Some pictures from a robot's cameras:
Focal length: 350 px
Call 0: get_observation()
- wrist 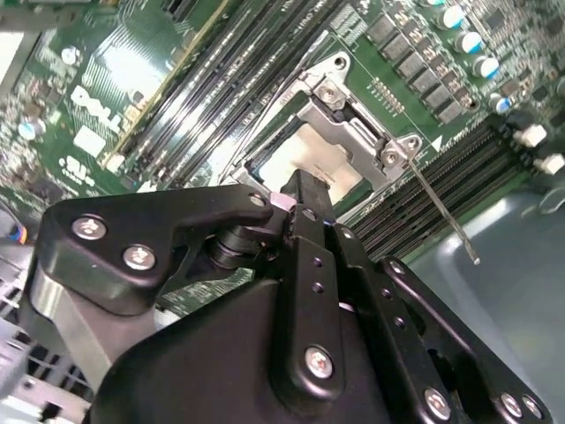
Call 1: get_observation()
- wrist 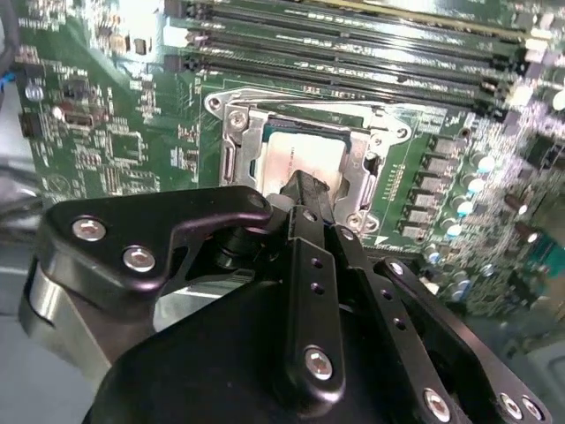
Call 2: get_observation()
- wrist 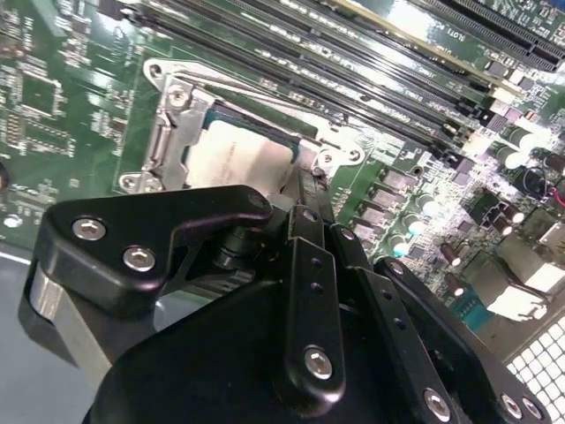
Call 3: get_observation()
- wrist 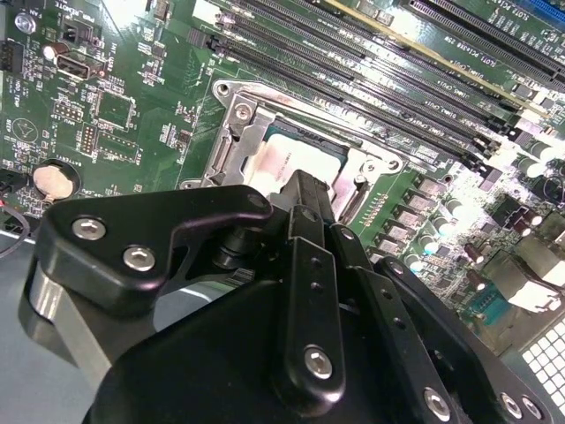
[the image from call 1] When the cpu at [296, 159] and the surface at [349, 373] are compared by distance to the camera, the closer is the surface at [349, 373].
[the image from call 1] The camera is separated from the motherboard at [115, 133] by 7.1 inches.
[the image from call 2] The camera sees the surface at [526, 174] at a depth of 6.3 inches.
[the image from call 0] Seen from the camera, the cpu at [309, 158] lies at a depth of 7.1 inches.
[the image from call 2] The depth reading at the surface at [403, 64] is 5.7 inches.
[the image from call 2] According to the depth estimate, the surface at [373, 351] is 3.2 inches from the camera.
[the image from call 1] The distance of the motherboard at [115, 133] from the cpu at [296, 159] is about 3.7 inches.
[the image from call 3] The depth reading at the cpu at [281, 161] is 6.9 inches.
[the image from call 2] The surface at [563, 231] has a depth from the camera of 6.6 inches.
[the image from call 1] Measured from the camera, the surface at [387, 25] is 6.0 inches away.
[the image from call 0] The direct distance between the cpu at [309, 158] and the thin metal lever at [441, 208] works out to 3.2 inches.
